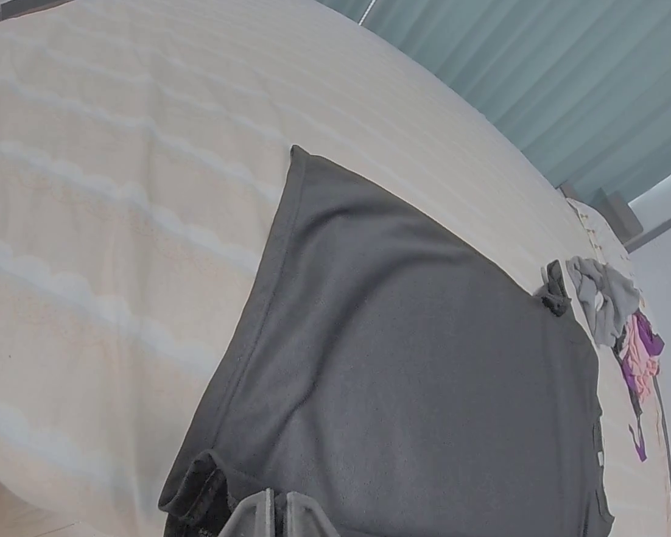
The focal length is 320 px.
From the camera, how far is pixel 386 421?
7.61 inches

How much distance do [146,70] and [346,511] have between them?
1.416 feet

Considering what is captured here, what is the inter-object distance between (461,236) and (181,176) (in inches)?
13.20

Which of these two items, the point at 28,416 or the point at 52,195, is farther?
the point at 52,195

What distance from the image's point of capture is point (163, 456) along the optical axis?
0.120 m

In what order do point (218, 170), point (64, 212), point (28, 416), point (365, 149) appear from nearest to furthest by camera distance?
point (28, 416) → point (64, 212) → point (218, 170) → point (365, 149)

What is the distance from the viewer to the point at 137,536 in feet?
0.333

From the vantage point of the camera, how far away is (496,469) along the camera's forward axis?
0.755ft

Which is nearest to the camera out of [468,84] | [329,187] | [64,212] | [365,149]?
[64,212]

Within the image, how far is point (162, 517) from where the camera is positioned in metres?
0.107

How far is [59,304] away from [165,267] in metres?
0.066

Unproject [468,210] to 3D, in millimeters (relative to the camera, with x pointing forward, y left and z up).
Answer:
(482, -202, 92)

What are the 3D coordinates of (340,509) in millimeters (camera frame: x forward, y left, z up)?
(144, -7, -131)

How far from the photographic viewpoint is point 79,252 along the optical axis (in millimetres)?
149

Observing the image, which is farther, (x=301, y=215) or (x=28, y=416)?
(x=301, y=215)

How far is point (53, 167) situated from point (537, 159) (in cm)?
201.7

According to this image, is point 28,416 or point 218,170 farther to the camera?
point 218,170

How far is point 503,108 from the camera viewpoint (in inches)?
58.24

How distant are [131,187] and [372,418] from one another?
8.89 inches

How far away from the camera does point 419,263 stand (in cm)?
31.2

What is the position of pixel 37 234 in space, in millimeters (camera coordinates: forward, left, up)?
(140, 172, 30)

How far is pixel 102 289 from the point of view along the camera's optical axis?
5.75 inches

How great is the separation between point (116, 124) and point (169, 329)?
0.189 metres
